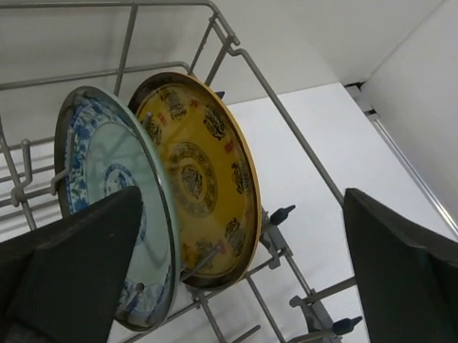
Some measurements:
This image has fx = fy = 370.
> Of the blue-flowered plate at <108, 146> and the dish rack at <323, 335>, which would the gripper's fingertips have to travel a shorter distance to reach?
the blue-flowered plate
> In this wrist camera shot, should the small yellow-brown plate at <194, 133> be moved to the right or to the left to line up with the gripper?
right
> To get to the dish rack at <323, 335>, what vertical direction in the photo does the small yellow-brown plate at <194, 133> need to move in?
down
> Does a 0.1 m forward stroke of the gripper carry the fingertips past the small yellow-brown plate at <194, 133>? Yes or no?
yes
